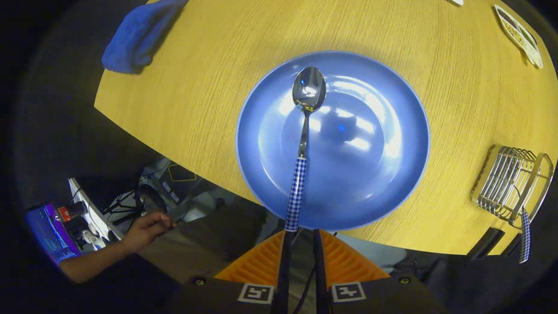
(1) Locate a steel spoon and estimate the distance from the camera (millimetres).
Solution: (x=305, y=129), 200 millimeters
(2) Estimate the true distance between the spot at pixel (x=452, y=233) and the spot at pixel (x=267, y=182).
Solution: 283 millimeters.
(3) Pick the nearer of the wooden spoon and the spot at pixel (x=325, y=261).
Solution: I don't see a wooden spoon.
